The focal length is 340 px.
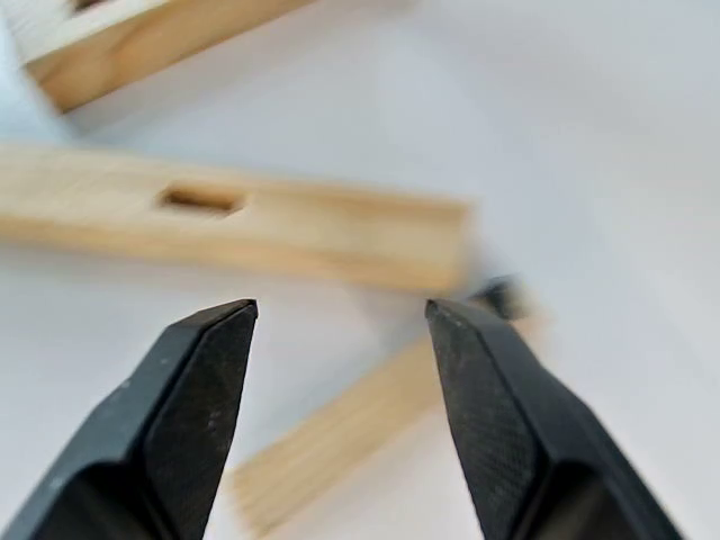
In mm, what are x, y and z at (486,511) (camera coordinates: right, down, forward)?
(26, 43, 66)

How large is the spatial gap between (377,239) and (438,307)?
0.168 ft

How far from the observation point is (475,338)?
0.227 ft

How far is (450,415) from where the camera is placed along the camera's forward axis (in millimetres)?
84

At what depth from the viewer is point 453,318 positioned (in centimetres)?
8.0

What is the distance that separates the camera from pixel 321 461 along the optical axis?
0.397 ft

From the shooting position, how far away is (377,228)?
13.7cm

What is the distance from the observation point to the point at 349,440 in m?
0.12

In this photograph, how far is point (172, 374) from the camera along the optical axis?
0.199ft

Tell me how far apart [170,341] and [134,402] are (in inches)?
0.56

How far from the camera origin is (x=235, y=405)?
0.09 metres

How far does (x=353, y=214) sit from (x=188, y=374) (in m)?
0.09

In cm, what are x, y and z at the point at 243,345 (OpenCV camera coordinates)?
(-2.9, 1.5, 9.1)

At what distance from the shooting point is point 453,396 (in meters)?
0.08

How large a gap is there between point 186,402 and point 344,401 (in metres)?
0.07

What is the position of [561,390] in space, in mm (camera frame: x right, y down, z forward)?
(36, 17, 58)

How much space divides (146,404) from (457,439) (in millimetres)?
64

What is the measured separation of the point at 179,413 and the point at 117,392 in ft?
0.04
